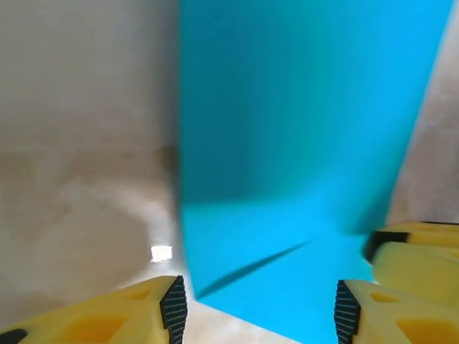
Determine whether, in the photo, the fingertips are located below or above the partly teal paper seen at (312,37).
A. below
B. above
A
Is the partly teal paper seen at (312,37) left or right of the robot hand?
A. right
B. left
A
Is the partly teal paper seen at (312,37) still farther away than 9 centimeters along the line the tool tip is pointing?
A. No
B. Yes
A
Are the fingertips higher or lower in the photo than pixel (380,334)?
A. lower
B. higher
B
